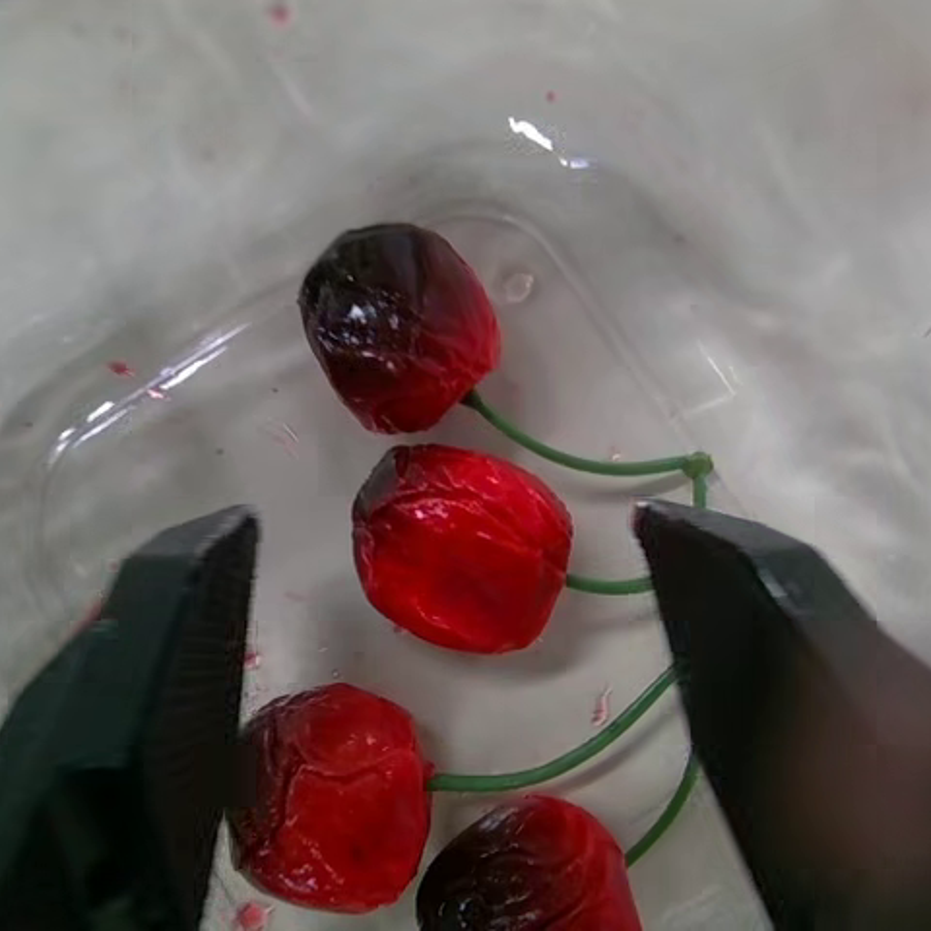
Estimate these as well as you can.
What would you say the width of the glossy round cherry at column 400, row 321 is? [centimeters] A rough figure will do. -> 3 cm.
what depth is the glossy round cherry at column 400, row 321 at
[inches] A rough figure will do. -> 4 in.
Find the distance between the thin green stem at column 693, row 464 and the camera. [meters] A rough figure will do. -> 0.12 m.
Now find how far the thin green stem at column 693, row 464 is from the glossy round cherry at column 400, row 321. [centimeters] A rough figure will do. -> 5 cm.
